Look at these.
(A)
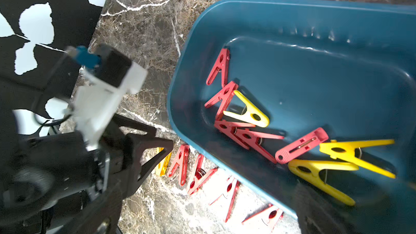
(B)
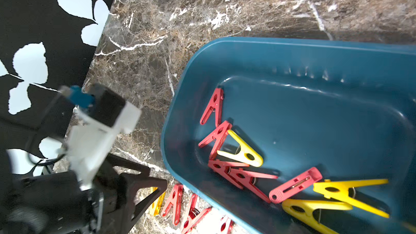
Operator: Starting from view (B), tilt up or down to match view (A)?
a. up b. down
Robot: b
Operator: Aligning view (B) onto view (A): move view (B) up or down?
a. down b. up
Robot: b
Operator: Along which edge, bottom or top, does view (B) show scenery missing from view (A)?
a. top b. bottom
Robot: a
